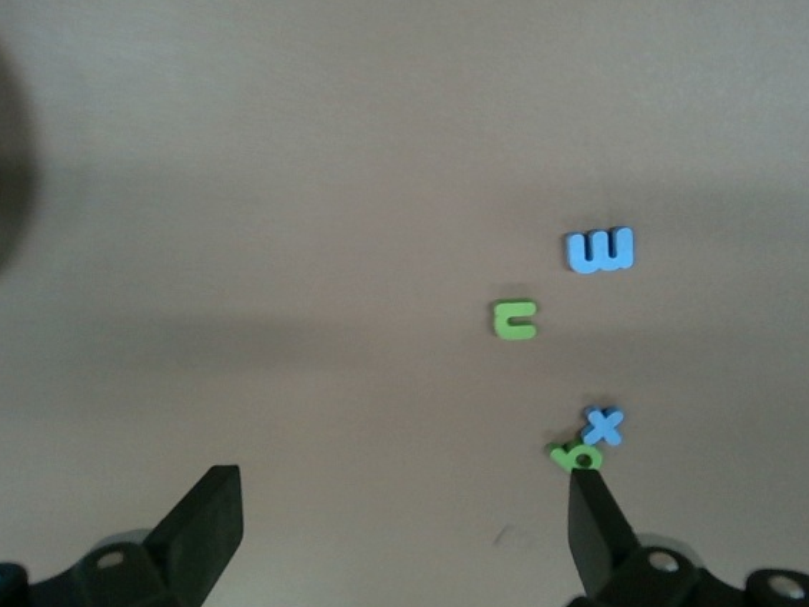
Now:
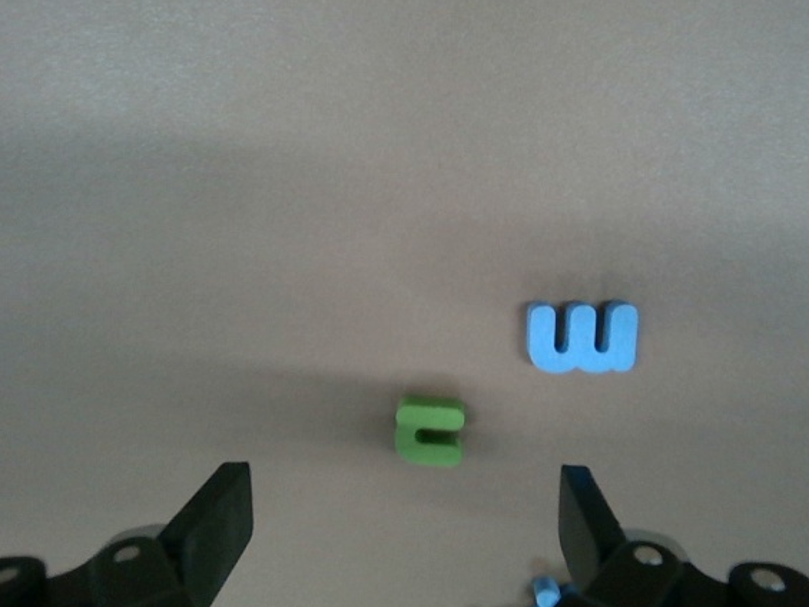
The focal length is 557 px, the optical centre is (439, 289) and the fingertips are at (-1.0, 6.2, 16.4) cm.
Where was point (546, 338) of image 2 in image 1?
[579, 253]
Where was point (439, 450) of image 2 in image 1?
[522, 329]
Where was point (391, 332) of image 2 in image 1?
[486, 260]
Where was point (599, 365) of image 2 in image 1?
[612, 266]
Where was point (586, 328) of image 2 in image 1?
[602, 244]
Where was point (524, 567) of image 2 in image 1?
[579, 400]
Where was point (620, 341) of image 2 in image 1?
[623, 250]
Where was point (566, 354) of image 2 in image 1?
[592, 261]
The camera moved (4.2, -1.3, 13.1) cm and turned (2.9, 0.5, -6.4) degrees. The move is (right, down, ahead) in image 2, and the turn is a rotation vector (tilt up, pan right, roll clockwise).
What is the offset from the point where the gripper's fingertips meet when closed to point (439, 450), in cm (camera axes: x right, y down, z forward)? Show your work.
Match in image 1: (522, 329)
Lens distortion: small
With the camera's turn undone = (522, 329) rotated by (-2.9, -0.5, 6.4) degrees = (511, 366)
Parallax in y = 366 - 450 = -84 px
Pixels from centre = 366 - 289 = 77 px
Depth = (focal length * move down - pixels from centre * move ahead) / parallax = (557 * (-1.3) - 77 * 13.1) / (-84) = (-724.1 - 1008.7) / (-84) = -1732.8 / (-84) = 20.6 cm
Right of the camera = (x - centre x) * depth / focal length = (439 - 439) * 20.6 / 557 = 0.0 cm
Down from the camera = (y - centre y) * depth / focal length = (450 - 289) * 20.6 / 557 = 6.0 cm
From the fingertips = (right, down, depth) - fingertips = (0.0, 6.0, 20.6) - (-1.0, 6.2, 16.4) = (1.0, -0.2, 4.2) cm
Would the fingertips close on that exact spot? no
